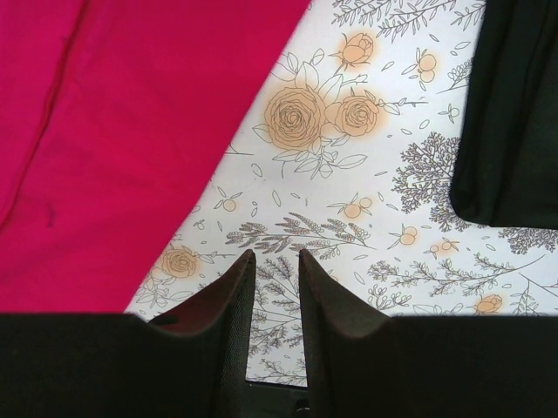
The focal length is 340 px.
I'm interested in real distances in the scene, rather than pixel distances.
**Question:** Judging from the image, how far is point [389, 138] from point [376, 295]?
**Answer:** The vector from point [389, 138] to point [376, 295] has a length of 12.5 cm.

**Question:** Give me the direct distance from point [55, 43] to point [260, 186].
**Answer:** The real-world distance between point [55, 43] and point [260, 186] is approximately 15.7 cm.

**Question:** Nearer to camera: point [210, 306], or point [376, 295]?
**Answer:** In the depth comparison of point [210, 306] and point [376, 295], the closer one is point [210, 306].

**Question:** Tell me the distance from the viewpoint to point [55, 43].
**Answer:** The camera is separated from point [55, 43] by 21.1 cm.

**Question:** What's the range from the camera to point [260, 186]?
**Answer:** Relative to the camera, point [260, 186] sits at a depth of 24.4 cm.

**Question:** Under 10 cm from the camera, point [389, 138]? (yes/no)
**Answer:** no

**Question:** Going by depth from the camera, is point [332, 239] the nearer one relative to point [303, 266]? (yes/no)
**Answer:** no

